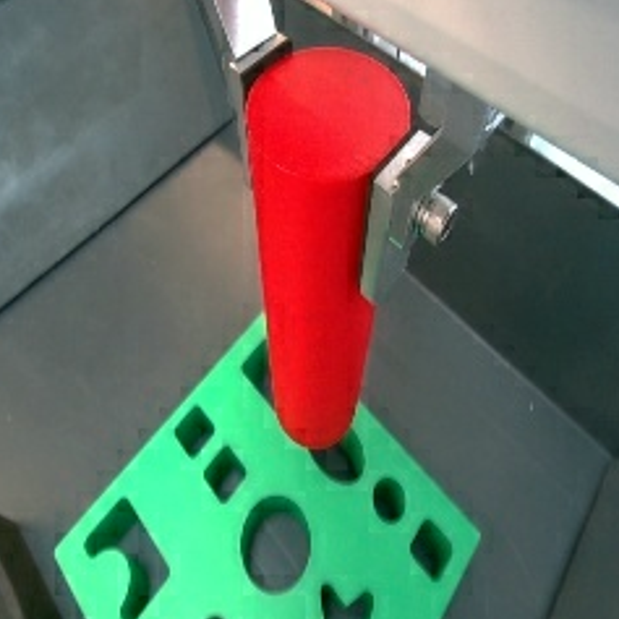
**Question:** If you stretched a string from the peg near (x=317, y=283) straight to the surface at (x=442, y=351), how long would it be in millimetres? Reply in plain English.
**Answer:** The vector from the peg near (x=317, y=283) to the surface at (x=442, y=351) has a length of 327mm.

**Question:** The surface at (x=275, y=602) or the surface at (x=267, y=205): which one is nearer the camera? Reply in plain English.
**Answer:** Comparing how far the surface at (x=275, y=602) and the surface at (x=267, y=205) are from the camera, the nearer is the surface at (x=267, y=205).

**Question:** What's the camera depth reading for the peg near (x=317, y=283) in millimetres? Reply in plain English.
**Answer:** In camera coordinates, the peg near (x=317, y=283) has a depth of 139mm.

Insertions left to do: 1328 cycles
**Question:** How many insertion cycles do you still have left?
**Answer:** 1328 cycles

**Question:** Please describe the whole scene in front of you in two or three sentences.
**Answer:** Two metal jaws hold a long red piece with a round top, seen from above. Below it lies a bright green board with round, square and other shaped openings. The surrounding surfaces are dark grey, and a pale shape covers the upper right corner.

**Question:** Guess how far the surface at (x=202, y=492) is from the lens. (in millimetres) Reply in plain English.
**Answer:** The surface at (x=202, y=492) appears at a camera distance of 320mm.

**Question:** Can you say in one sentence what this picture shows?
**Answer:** My gripper is holding a red cylinder above a green board with variously shaped holes cut into it.

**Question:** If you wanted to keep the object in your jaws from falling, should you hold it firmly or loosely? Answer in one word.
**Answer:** Firmly

